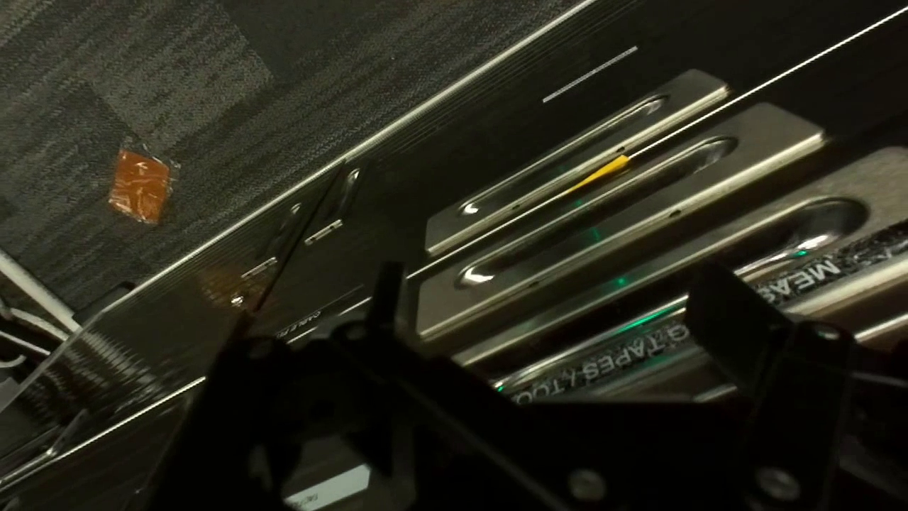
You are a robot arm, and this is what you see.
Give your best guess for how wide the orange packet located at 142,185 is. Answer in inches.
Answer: about 4.5 in
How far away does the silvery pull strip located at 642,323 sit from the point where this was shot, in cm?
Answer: about 18.3 cm
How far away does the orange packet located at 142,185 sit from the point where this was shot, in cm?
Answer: about 108.8 cm
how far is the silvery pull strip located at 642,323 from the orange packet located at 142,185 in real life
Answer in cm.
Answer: about 117.1 cm
